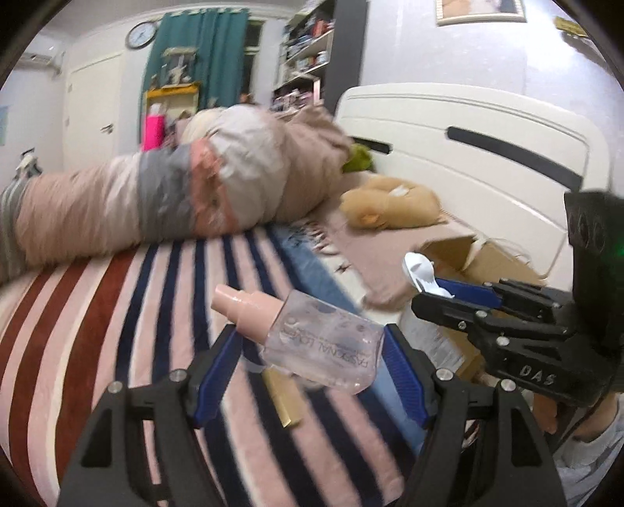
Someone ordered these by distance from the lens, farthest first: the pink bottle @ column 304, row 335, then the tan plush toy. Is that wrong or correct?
Wrong

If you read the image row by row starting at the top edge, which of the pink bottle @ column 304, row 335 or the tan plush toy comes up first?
The tan plush toy

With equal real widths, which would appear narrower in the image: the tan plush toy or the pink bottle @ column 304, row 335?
The tan plush toy

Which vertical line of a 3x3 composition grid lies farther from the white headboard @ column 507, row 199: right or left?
Left

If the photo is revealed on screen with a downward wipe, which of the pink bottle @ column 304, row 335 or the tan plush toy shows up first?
The tan plush toy

